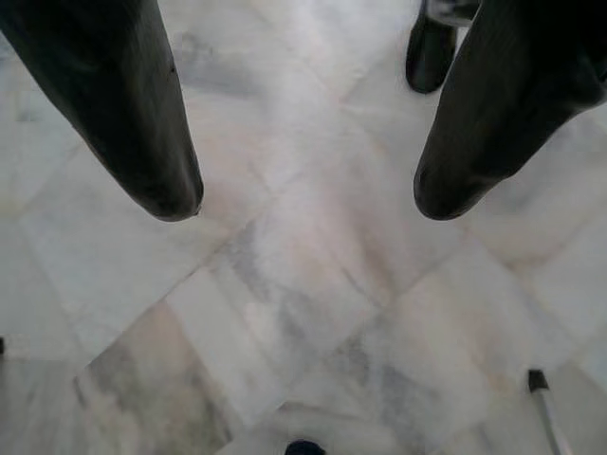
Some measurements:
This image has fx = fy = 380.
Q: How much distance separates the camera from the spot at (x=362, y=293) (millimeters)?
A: Roughly 669 mm.
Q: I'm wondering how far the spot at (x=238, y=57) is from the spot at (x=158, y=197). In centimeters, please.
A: Roughly 63.9 cm in a straight line.
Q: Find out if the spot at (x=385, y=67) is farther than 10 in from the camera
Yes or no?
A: Yes
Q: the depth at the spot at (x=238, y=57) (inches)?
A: It's roughly 25.5 in from the lens.
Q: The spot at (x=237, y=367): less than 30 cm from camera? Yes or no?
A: No
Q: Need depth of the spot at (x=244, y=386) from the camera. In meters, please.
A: That's 0.727 m.
